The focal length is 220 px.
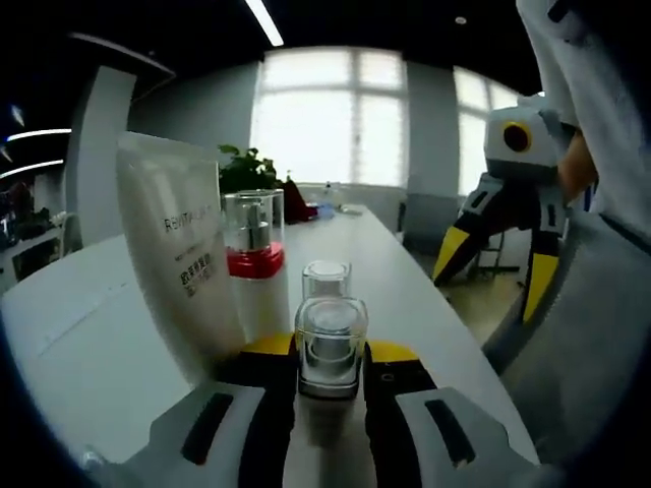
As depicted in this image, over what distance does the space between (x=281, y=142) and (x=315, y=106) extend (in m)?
0.586

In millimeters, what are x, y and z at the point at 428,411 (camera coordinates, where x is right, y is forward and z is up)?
(30, 45, -51)

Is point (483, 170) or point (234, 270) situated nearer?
point (234, 270)

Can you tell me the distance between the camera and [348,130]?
216.6 cm

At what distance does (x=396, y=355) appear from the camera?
0.275 feet

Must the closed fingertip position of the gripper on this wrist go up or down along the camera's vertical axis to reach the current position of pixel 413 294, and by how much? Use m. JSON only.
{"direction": "down", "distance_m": 0.038}

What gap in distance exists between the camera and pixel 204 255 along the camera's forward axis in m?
0.073

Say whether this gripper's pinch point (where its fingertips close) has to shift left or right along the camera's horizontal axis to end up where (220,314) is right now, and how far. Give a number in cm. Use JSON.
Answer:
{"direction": "left", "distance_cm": 4.3}

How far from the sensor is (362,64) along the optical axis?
1924 millimetres

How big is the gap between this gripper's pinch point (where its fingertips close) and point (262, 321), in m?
0.038

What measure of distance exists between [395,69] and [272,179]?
2.386m

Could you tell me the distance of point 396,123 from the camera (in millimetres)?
2111

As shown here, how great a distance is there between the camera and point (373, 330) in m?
0.250

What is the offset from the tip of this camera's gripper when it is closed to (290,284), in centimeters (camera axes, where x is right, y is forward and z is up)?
(-6.6, 24.6, -2.3)

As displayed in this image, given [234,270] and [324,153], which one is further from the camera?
[324,153]

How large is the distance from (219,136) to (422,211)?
2.369 m

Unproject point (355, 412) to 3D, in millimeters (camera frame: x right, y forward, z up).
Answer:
(21, 137, -141)

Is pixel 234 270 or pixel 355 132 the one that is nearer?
pixel 234 270

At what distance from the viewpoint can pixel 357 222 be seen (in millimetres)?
997

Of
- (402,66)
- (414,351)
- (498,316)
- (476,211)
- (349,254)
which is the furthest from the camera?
(402,66)

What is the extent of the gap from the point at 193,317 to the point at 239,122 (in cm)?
268.6

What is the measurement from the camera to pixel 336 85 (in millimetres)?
2022

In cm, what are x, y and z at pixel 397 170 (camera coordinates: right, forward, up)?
(76.1, 225.3, 81.4)

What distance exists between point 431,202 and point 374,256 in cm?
131.1

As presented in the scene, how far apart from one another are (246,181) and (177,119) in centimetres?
258.5

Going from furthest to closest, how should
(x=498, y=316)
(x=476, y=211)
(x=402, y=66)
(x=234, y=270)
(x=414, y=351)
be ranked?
(x=402, y=66) > (x=498, y=316) > (x=414, y=351) > (x=476, y=211) > (x=234, y=270)

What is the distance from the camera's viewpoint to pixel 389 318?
10.81 inches
